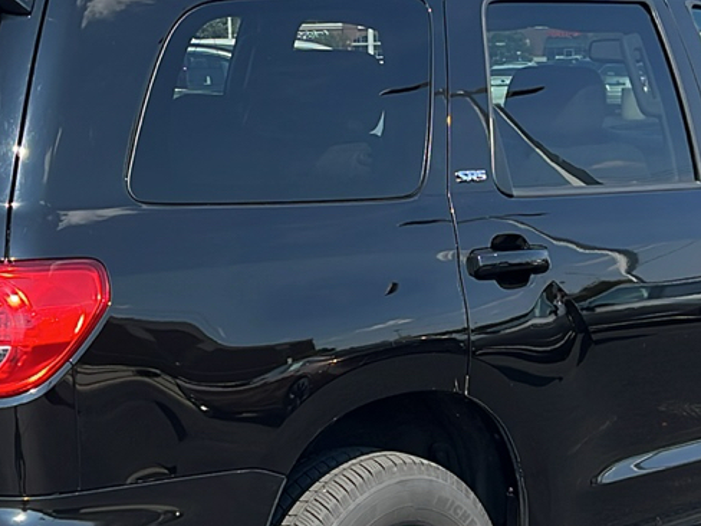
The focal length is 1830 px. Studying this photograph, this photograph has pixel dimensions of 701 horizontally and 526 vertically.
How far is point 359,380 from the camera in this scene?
3.70 metres

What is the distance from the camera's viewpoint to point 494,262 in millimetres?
4032

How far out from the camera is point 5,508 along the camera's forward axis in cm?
326

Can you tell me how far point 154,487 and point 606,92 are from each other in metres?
1.79

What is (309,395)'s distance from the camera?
3.61 m

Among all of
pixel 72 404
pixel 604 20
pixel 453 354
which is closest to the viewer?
pixel 72 404

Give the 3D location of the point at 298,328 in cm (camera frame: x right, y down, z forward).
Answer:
(-10, 13, 360)

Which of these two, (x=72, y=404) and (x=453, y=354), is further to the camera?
(x=453, y=354)

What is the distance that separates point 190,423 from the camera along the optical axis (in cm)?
344

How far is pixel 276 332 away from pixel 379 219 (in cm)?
44

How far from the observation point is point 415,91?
4.12 meters

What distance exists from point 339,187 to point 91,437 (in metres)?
0.86

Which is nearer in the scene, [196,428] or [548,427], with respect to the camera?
[196,428]

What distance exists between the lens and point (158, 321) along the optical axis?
3.40 meters

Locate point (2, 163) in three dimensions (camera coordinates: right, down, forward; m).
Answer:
(-0.64, -0.18, 3.37)

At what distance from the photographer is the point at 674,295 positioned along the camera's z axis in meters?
4.48

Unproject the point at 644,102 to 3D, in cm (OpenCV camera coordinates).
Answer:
(75, -41, 471)

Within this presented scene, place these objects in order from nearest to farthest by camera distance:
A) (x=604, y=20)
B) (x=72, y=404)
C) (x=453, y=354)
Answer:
(x=72, y=404) → (x=453, y=354) → (x=604, y=20)

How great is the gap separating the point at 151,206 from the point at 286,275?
0.31m

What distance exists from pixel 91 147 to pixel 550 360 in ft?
4.08

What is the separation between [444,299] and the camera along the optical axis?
391cm

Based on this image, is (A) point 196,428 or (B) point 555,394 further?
(B) point 555,394

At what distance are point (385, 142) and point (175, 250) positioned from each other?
71 cm
